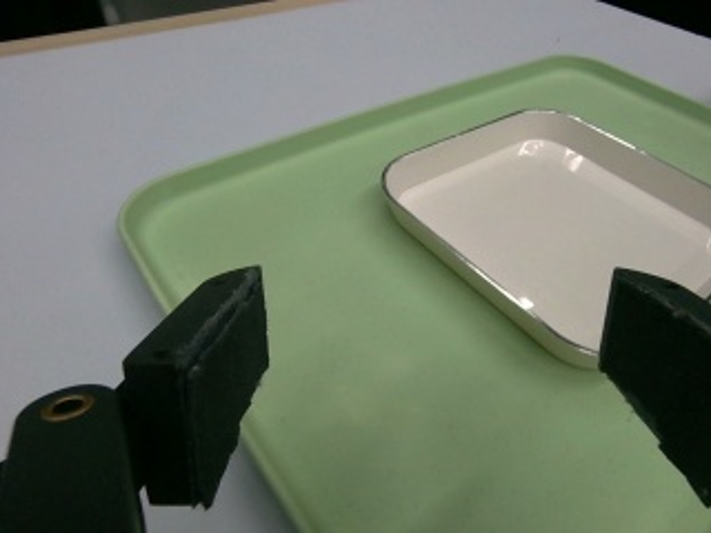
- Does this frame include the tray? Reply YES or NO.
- YES
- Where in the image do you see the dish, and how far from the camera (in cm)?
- <572, 218>, 25 cm
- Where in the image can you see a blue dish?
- I don't see the blue dish anywhere in the frame.
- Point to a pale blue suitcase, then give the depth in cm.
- I can't answer that: there isn't a pale blue suitcase in the photo.
